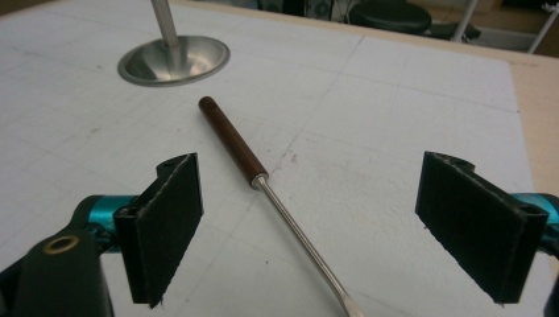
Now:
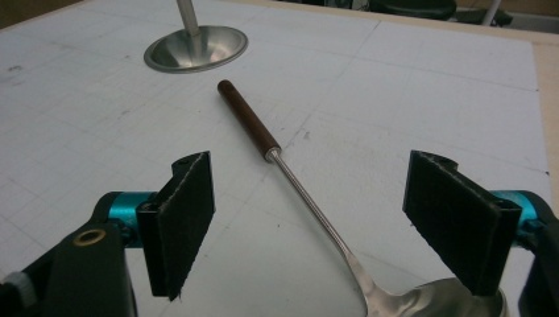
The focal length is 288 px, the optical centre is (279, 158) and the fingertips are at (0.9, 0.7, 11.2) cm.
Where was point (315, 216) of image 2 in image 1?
[307, 252]
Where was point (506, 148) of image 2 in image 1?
[494, 172]
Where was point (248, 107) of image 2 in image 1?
[231, 126]
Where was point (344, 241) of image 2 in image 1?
[339, 280]
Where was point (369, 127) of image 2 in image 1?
[358, 149]
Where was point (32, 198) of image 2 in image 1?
out of view
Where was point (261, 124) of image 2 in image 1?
[246, 146]
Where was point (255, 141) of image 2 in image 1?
[239, 165]
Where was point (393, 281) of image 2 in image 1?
out of view
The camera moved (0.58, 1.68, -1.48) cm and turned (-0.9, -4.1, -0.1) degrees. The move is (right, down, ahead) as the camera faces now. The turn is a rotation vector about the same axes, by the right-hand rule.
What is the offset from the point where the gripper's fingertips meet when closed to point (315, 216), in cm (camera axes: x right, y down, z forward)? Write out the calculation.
Same point in image 1: (307, 252)
Lens distortion: small
Without the rotation = (307, 252) rotated by (0.9, 4.1, 0.1) degrees = (328, 248)
Shift in y = 248 - 216 = 32 px
Pixels from centre = 248 - 158 = 90 px
Depth = (focal length · move down - pixels from centre · move ahead) / shift = (288 · 1.68 - 90 · (-1.48)) / 32 = (483.84 - (-133.2)) / 32 = 617.04 / 32 = 19.3 cm
Right of the camera = (x - centre x) · depth / focal length = (315 - 279) · 19.3 / 288 = 2.4 cm
Down from the camera = (y - centre y) · depth / focal length = (216 - 158) · 19.3 / 288 = 3.9 cm
From the fingertips = (right, down, depth) - fingertips = (2.4, 3.9, 19.3) - (0.9, 0.7, 11.2) = (1.5, 3.2, 8.1) cm
Is that point where the fingertips would close? no
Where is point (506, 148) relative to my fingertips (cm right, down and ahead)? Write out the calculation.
Same point in image 1: (494, 172)
Lens distortion: small
Without the rotation = (494, 172) rotated by (0.9, 4.1, 0.1) degrees = (528, 169)
Shift in x = 528 - 506 = 22 px
Pixels from centre = 528 - 279 = 249 px
Depth = (focal length · move right - pixels from centre · move ahead) / shift = (288 · 0.58 - 249 · (-1.48)) / 22 = (167.04 - (-368.52)) / 22 = 535.56 / 22 = 24.3 cm
Right of the camera ≈ 19.5 cm
Down from the camera ≈ -0.8 cm
From the fingertips = (right, down, depth) - fingertips = (19.5, -0.8, 24.3) - (0.9, 0.7, 11.2) = (18.6, -1.5, 13.1) cm
Is that point where the fingertips would close? no
